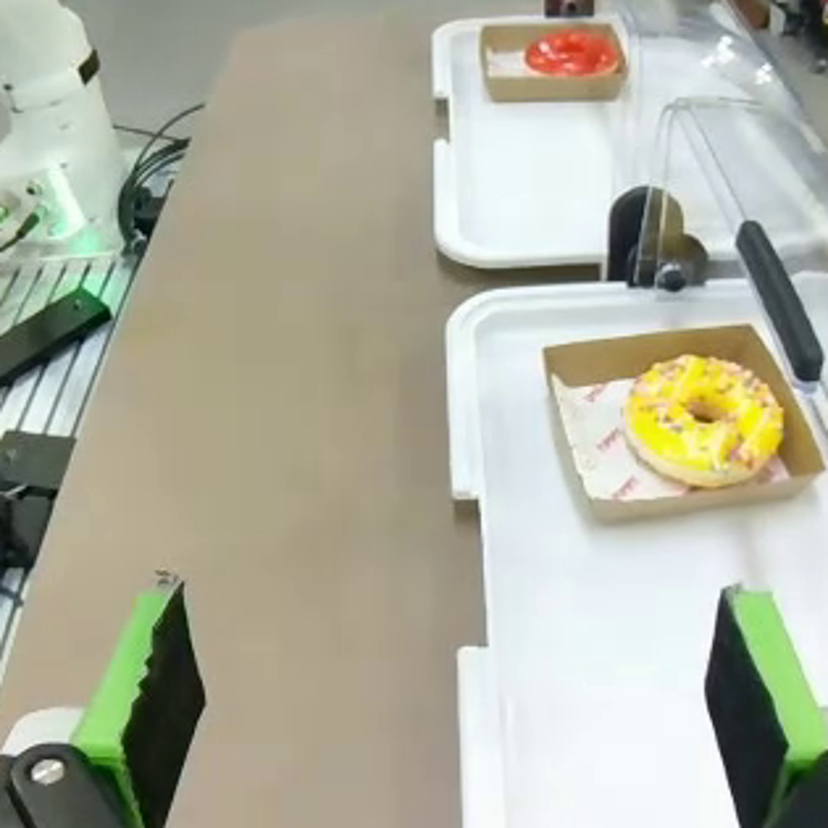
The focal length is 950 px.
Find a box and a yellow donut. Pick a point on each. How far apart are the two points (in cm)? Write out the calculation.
Box: at (582, 364), depth ≈ 59.8 cm
Yellow donut: at (705, 421), depth ≈ 54.5 cm
Difference across the image ≈ 7.4 cm
Depth difference = 59.8 - 54.5 = 5.3 cm
Total distance = √(difference across the image² + depth difference²) = √(7.4² + 5.3²) = 9.1 cm
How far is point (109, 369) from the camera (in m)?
0.670
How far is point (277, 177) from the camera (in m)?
0.847
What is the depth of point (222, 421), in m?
0.621
